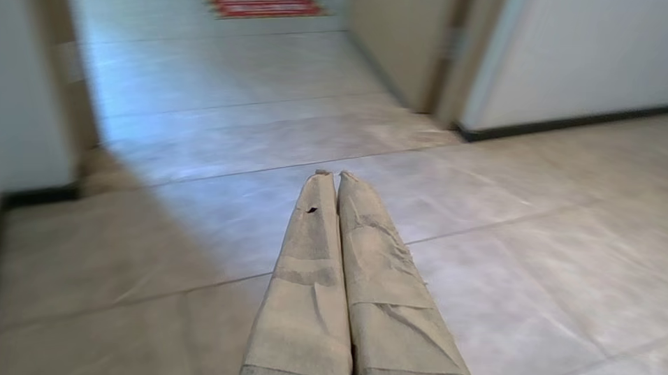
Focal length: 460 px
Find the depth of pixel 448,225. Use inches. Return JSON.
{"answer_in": 49.9}

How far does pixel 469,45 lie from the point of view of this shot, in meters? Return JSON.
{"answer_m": 1.525}

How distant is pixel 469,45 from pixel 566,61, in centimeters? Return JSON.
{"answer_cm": 34.3}

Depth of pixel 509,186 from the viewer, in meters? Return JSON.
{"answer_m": 1.449}

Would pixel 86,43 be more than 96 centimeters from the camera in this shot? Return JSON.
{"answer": true}

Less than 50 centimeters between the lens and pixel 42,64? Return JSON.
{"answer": false}

